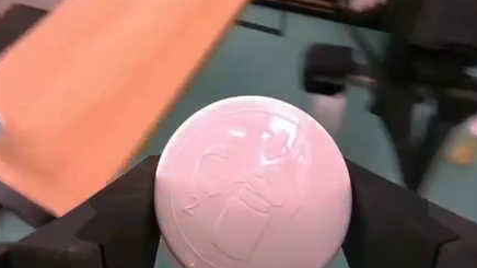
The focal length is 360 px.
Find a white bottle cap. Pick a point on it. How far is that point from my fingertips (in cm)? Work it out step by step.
Where the fingertips would meet: pixel (247, 172), depth: about 11.0 cm
White bottle cap: pixel (253, 190), depth: about 8.5 cm
Ahead = object depth - fingertip depth = 8.5 - 11.0 = -2.5 cm
Right of the fingertips: about -0.1 cm
Down from the fingertips: about 0.0 cm
Straight-line distance = sqrt(ahead^2 + right^2 + down^2) = sqrt((-2.5)^2 + (-0.1)^2 + 0.0^2) = 2.5 cm
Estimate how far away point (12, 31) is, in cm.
200.5
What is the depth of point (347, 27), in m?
0.54
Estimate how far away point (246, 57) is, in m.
0.53
